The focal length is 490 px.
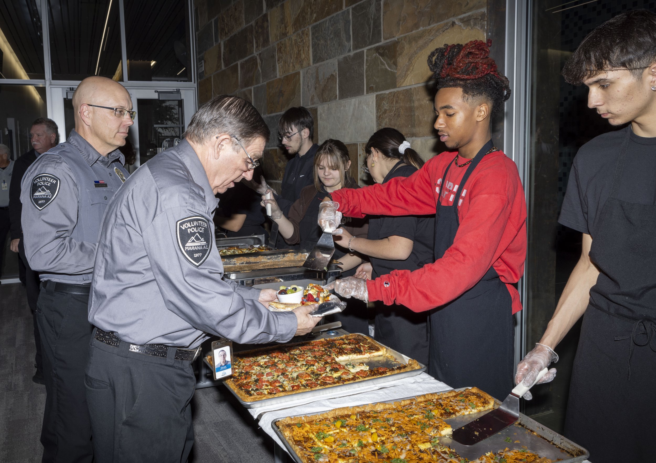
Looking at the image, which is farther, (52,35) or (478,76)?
(52,35)

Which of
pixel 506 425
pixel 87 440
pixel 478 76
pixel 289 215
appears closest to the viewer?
pixel 506 425

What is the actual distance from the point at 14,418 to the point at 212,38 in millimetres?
5493

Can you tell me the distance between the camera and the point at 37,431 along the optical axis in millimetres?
3084

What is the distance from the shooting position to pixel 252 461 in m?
2.71

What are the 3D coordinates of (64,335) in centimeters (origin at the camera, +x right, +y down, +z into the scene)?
(-118, 47, 219)

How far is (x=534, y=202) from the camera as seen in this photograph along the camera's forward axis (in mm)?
2660

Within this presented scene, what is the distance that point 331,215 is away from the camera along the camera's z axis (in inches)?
95.5

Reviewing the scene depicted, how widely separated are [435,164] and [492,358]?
0.88m

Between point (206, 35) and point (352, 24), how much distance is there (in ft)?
13.2

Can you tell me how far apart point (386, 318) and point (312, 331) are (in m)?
0.58

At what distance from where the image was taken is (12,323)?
5.34 m

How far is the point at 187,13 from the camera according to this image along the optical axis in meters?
7.68

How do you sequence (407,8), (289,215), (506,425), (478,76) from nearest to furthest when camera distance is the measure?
(506,425) → (478,76) → (407,8) → (289,215)

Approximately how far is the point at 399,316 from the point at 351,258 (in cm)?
67

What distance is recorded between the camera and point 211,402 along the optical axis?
11.3 ft

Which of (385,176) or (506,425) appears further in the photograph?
(385,176)

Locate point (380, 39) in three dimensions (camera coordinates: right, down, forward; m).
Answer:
(0.39, -1.41, 3.60)

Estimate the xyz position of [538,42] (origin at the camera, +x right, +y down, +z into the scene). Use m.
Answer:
(1.10, -0.99, 2.56)

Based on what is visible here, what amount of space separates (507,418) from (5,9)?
8.42 metres

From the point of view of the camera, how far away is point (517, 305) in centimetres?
203

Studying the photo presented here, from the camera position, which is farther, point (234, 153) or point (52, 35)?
point (52, 35)

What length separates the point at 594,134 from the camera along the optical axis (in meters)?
2.31
